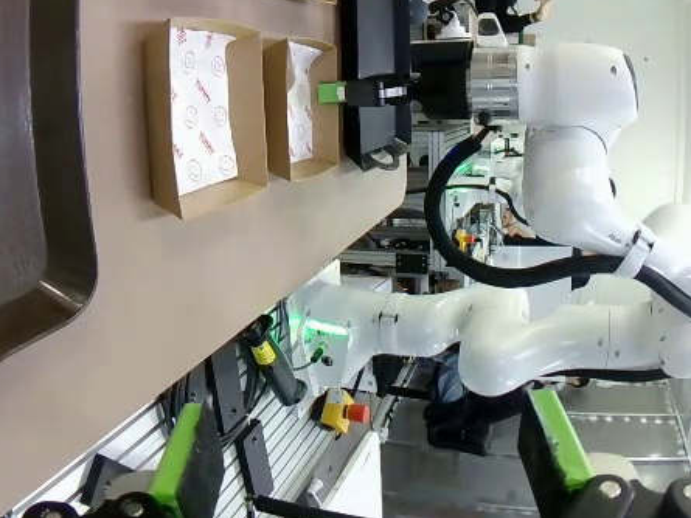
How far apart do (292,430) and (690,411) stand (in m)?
4.407

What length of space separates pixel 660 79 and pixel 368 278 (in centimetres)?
341.0

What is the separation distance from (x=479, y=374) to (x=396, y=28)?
60.2cm

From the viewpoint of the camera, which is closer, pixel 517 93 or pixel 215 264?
pixel 215 264

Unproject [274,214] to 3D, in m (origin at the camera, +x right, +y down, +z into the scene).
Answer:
(-0.075, -0.046, 0.586)

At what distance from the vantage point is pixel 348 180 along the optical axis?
0.787 meters

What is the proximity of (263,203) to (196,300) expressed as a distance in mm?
140

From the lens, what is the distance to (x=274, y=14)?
542 mm

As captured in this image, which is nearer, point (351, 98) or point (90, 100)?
point (90, 100)

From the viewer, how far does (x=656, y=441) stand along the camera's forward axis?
13.712 ft

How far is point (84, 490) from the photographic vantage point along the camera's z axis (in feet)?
1.680

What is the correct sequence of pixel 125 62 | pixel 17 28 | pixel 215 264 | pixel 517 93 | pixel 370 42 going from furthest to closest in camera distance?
pixel 370 42 > pixel 517 93 > pixel 215 264 > pixel 125 62 > pixel 17 28

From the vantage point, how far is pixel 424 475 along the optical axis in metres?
3.923

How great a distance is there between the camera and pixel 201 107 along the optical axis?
446mm

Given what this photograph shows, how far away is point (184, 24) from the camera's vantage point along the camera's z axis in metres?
0.405

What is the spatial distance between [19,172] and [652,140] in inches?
197.61

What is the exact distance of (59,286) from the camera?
1.003 feet

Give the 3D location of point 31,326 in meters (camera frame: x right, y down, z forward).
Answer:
(-0.173, 0.039, 0.275)

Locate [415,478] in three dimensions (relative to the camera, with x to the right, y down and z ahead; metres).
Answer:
(0.495, 1.631, 3.920)

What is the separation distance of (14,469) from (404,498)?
389.7 centimetres

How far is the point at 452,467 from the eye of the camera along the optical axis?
3.947 meters

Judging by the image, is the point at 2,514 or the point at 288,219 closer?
the point at 2,514

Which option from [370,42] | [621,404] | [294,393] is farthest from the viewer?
[621,404]
